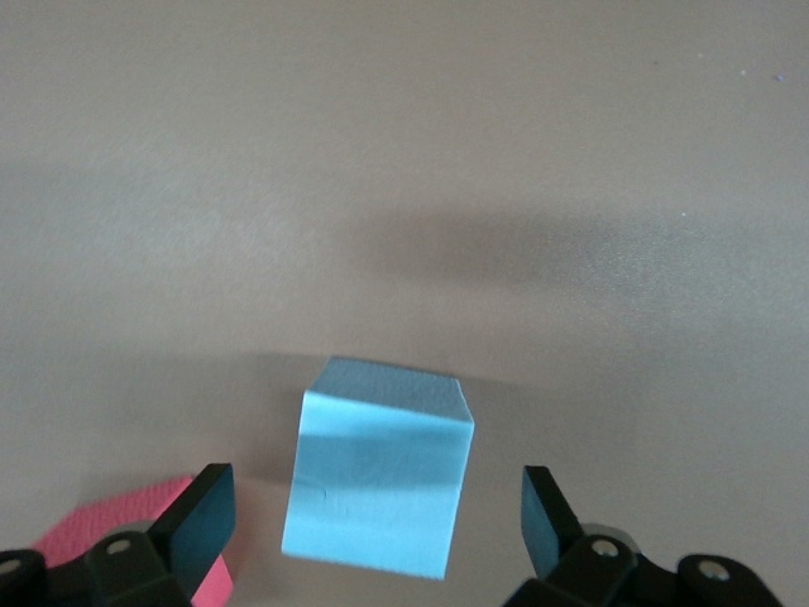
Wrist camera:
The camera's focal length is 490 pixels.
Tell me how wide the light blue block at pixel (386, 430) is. 6 centimetres.
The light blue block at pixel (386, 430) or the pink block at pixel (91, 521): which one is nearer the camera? The light blue block.
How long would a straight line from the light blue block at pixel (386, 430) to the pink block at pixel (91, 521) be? 15 centimetres.
